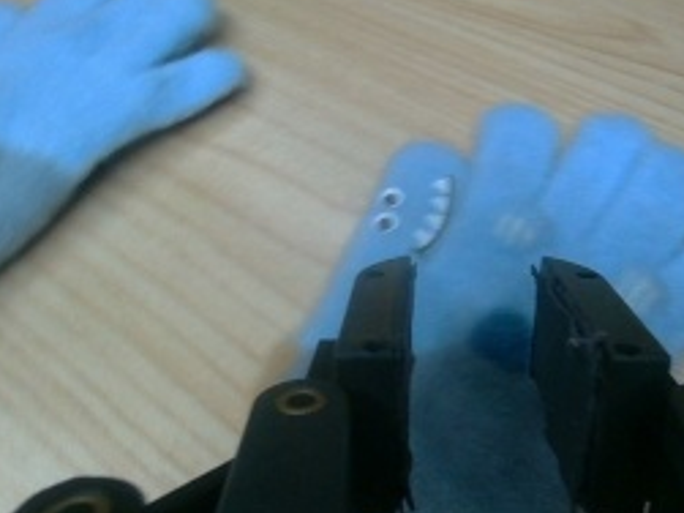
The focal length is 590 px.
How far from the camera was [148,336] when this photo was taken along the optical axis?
0.140m

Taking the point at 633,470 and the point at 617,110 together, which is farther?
the point at 617,110

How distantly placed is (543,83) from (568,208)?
0.046 metres

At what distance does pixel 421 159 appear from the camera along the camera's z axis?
0.494 feet

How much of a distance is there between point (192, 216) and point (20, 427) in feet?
0.195

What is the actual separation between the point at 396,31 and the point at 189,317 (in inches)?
4.01

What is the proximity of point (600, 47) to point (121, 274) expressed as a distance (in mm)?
143

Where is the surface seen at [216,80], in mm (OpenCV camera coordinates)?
(-33, -47, 168)

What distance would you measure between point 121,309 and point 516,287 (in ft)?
0.297

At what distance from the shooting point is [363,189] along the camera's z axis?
0.152 m

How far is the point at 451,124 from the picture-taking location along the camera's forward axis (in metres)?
0.158

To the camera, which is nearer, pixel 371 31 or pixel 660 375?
pixel 660 375

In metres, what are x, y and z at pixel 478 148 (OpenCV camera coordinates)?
(0.035, -0.027, 0.148)

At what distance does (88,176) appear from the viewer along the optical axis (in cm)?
16.4

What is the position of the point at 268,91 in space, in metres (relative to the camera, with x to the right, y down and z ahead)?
(-0.020, -0.046, 0.171)

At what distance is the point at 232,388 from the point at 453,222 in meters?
0.062

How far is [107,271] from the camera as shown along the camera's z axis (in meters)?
0.150

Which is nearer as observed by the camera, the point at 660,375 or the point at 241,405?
the point at 660,375

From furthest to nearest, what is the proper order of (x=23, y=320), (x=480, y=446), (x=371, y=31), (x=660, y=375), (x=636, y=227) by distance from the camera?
(x=371, y=31) → (x=23, y=320) → (x=636, y=227) → (x=480, y=446) → (x=660, y=375)

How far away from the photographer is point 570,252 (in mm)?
125

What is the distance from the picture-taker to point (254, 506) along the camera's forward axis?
5.6cm

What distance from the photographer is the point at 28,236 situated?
0.505ft

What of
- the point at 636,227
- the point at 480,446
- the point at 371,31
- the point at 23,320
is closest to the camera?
the point at 480,446
